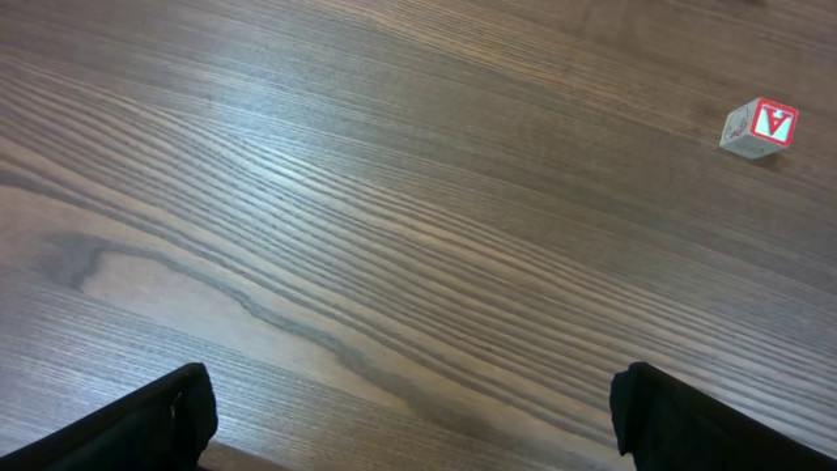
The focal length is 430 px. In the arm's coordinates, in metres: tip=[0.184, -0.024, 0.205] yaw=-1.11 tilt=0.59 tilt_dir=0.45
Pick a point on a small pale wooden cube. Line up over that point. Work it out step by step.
Small pale wooden cube: at (760, 126)
Where the gripper would land: (415, 321)
Error right in the picture: about 0.244 m
Error up in the picture: about 0.141 m
Picture right, in the arm's axes = (cos(yaw), sin(yaw)) = (cos(-1.11), sin(-1.11)) = (0.445, -0.896)
Picture up, in the arm's axes = (-sin(yaw), cos(yaw)) = (0.896, 0.445)
Move = error right * picture right + error up * picture up = 0.244 * (0.445, -0.896) + 0.141 * (0.896, 0.445) = (0.235, -0.156) m
New position = tip + move = (0.184, -0.024) + (0.235, -0.156) = (0.419, -0.180) m
Distance to move = sqrt(0.235^2 + (-0.156)^2) = 0.282 m
Lined up before the move (within 0.02 m)? 0.282 >= 0.02, so no
